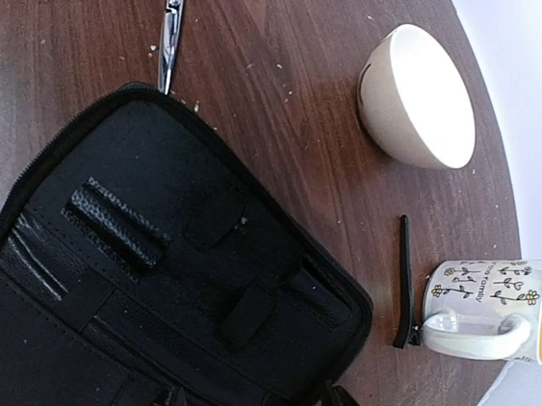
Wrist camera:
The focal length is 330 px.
To bring the flowered mug and the gripper together by moving only the flowered mug, which way should it go in the camera view: left or right?
A) left B) right
A
Which half of the photo, left or right, would you crop off to get rid of the flowered mug?
A) right B) left
A
Want the black case near 140,281 farther from the image centre? Push it from which side, left or right?
A) right B) left
A
